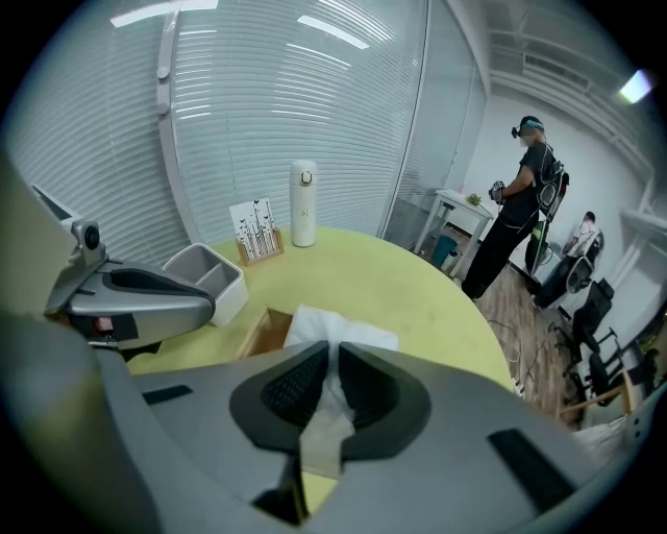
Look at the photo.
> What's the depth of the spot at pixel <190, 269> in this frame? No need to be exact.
about 9 in
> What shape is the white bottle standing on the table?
Tall cylinder
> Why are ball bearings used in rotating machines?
They reduce friction between moving parts so that shafts can turn smoothly.
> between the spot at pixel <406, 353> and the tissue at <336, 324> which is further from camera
the spot at pixel <406, 353>
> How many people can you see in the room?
Two
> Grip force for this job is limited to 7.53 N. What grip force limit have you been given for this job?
7.53 N
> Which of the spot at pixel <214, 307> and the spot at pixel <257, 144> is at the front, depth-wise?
the spot at pixel <214, 307>
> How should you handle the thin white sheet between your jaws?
Pull gently to avoid tearing it
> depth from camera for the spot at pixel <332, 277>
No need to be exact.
about 13 in
